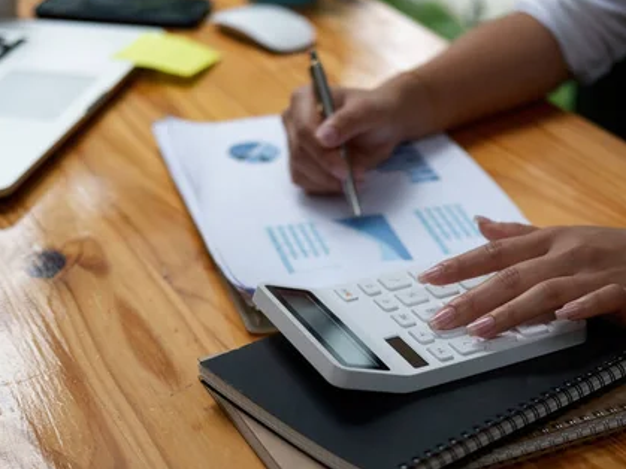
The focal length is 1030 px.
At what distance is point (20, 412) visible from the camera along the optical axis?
650 mm

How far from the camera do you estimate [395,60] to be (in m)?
1.19

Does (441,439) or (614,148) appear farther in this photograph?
(614,148)

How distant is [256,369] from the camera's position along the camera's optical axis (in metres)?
0.65

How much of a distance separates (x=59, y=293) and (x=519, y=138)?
1.58 feet

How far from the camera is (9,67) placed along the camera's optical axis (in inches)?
43.8

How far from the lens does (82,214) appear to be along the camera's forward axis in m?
0.89

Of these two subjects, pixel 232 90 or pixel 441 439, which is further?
pixel 232 90

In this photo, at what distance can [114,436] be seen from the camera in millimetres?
630

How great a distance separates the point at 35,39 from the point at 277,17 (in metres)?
0.28

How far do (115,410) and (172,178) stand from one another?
12.9 inches

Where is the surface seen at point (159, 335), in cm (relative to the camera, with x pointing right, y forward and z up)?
(-11, 73, -7)

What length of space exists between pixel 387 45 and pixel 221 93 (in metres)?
0.24

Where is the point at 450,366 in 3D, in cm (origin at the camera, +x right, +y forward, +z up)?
(8, 63, -8)

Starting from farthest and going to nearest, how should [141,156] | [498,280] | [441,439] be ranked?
[141,156] > [498,280] > [441,439]

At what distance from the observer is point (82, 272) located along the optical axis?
802mm

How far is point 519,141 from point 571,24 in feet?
0.55

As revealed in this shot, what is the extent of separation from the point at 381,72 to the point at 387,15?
0.20m

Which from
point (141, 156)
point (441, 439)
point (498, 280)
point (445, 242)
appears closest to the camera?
point (441, 439)

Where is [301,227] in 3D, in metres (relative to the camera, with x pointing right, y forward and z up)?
(-0.01, 0.86, 0.01)

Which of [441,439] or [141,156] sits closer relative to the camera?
[441,439]

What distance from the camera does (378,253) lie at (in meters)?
0.82

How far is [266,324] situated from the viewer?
732 mm
